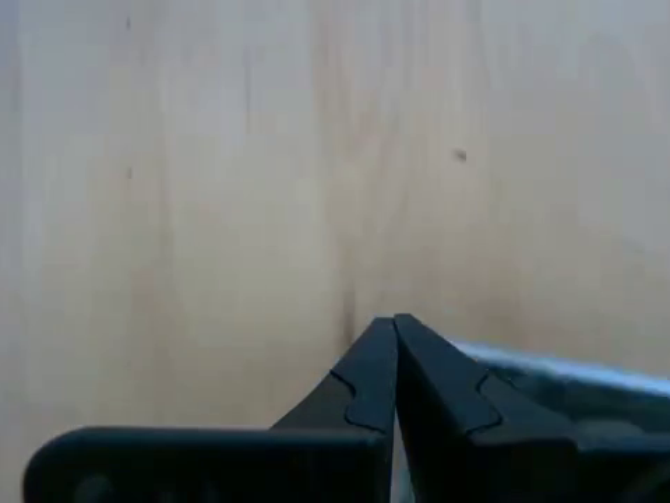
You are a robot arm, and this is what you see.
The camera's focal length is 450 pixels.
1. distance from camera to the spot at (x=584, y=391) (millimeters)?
115 millimeters.
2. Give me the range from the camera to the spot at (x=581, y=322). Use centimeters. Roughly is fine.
12 centimeters.
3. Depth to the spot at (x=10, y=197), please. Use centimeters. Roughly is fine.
14 centimeters.
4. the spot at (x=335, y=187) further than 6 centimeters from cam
Yes.
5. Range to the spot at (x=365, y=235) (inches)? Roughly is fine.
5 inches.
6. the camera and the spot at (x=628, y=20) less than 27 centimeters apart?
Yes.
